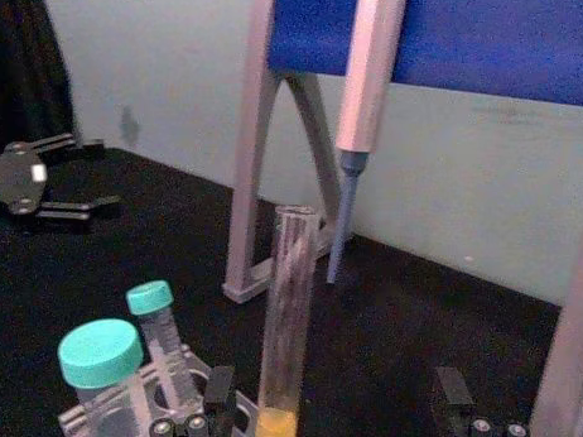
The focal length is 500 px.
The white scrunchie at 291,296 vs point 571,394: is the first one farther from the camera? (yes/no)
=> Not in view
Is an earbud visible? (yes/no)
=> No
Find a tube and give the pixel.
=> 288,326
